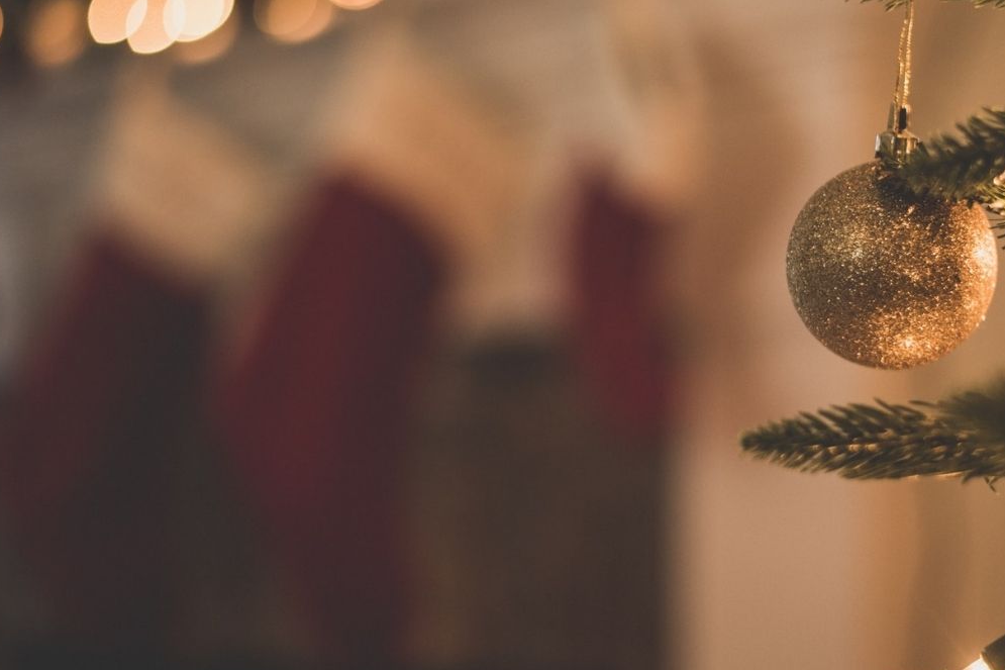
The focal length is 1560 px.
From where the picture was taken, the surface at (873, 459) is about 39 centimeters away.
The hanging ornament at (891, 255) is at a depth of 39 centimeters.
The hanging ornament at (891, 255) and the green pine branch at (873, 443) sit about 5 centimeters from each other.
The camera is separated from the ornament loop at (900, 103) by 41 centimeters.
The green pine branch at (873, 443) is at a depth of 40 centimeters.
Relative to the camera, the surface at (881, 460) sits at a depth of 39 centimeters.
